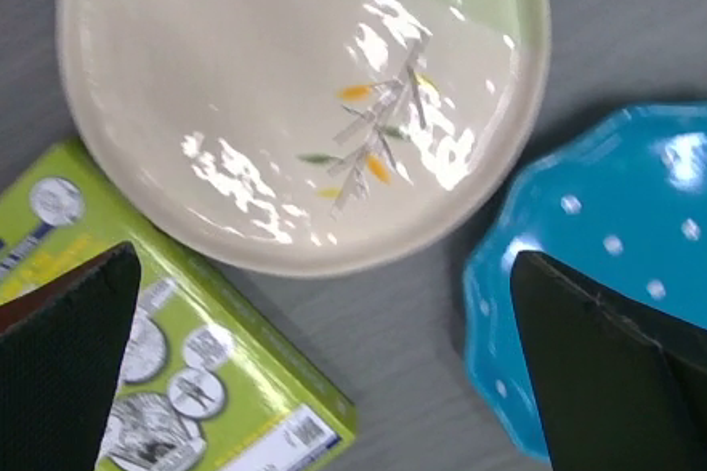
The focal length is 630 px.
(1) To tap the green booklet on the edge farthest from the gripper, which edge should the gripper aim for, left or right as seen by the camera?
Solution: left
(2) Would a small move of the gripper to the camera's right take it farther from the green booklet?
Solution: yes
